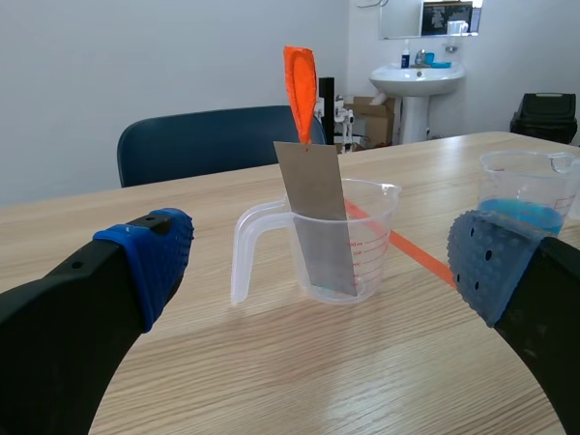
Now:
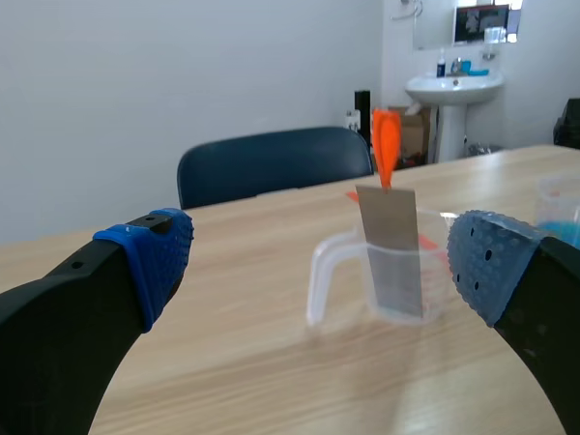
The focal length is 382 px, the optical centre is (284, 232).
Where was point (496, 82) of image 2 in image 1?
[457, 74]
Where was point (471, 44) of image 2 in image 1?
[434, 37]
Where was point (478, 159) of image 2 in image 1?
[433, 141]
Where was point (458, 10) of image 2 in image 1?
[425, 4]
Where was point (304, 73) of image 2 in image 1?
[267, 57]
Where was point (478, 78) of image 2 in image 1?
[441, 70]
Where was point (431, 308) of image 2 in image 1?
[365, 286]
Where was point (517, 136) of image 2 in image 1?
[477, 129]
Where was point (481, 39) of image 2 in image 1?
[444, 32]
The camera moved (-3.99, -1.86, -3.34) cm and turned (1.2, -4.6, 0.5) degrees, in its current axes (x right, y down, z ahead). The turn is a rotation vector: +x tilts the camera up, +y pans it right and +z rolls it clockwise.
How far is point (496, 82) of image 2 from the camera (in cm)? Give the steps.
Same point in image 1: (457, 74)
Lens distortion: small
Without the rotation = (457, 74) rotated by (-1.2, 4.6, -0.5) degrees = (492, 75)
Disparity in y = 75 − 82 = -7 px, too small to triangulate
Depth ≈ 210.3 cm
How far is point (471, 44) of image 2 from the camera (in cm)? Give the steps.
Same point in image 1: (434, 37)
Lens distortion: small
Without the rotation = (434, 37) rotated by (-1.2, 4.6, -0.5) degrees = (467, 39)
Disparity in y = 39 − 44 = -5 px, too small to triangulate
Depth ≈ 229.5 cm
